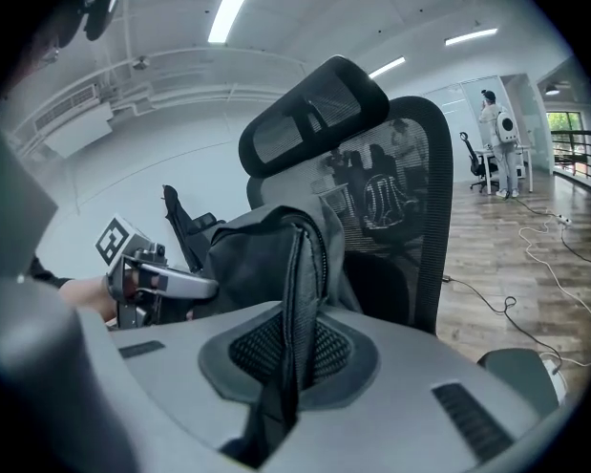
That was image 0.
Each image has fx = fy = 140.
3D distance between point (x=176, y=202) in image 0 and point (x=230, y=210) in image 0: 788 millimetres
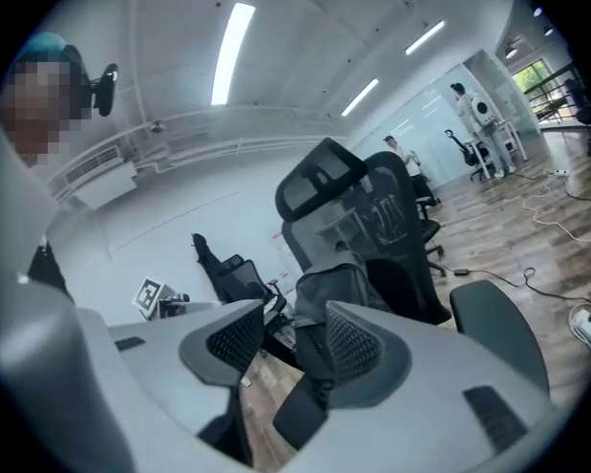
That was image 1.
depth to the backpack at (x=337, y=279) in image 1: 311 millimetres
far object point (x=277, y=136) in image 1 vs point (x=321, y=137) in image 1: point (x=321, y=137) in image 1
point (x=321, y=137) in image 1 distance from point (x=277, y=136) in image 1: 1440 millimetres
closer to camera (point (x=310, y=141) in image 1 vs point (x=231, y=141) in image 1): point (x=231, y=141) in image 1
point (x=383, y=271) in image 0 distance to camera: 268 millimetres
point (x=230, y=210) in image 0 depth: 2072 millimetres
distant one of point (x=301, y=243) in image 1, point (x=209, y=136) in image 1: point (x=209, y=136) in image 1
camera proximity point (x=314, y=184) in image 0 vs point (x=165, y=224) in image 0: point (x=314, y=184) in image 0
